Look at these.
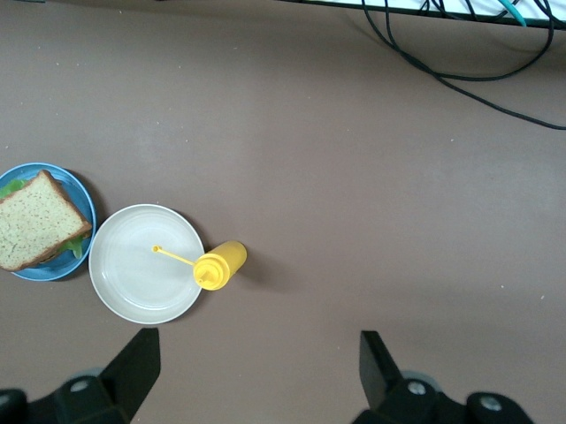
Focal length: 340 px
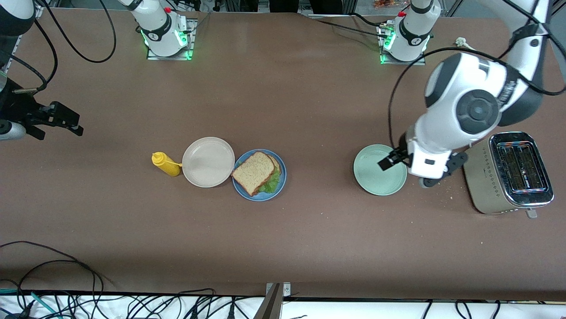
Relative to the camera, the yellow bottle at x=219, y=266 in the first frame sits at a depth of 42.6cm.
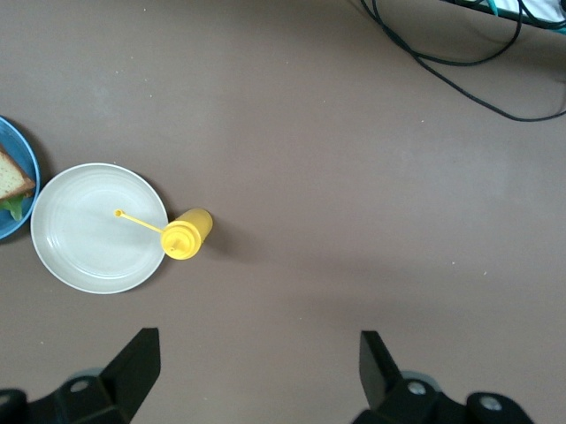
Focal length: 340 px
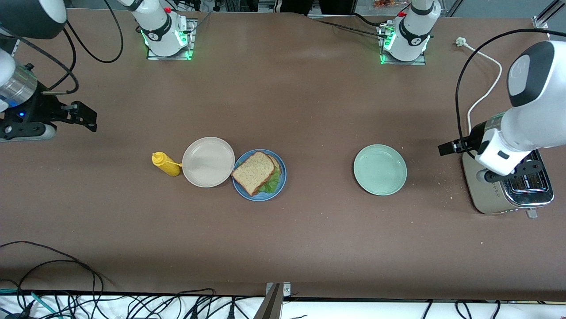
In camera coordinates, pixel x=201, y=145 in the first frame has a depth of 56.6cm.
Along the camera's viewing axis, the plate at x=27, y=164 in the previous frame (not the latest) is 50.4cm out.
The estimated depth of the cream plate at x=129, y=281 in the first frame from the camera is 58.0cm.
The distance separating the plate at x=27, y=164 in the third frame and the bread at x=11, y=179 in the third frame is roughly 4.3cm.
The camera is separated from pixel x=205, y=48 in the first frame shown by 55.7cm.
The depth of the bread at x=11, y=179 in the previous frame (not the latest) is 47.0cm.
